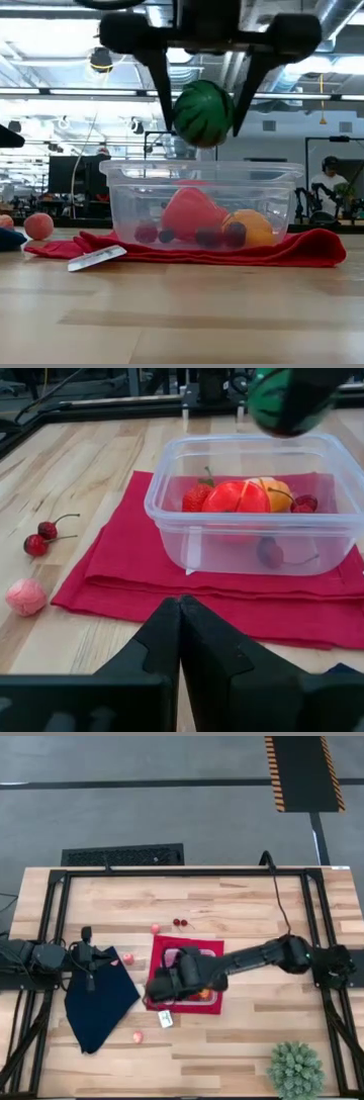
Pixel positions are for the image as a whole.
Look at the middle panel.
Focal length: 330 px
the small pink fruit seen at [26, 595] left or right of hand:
left
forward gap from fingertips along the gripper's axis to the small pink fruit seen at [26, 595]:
136 millimeters
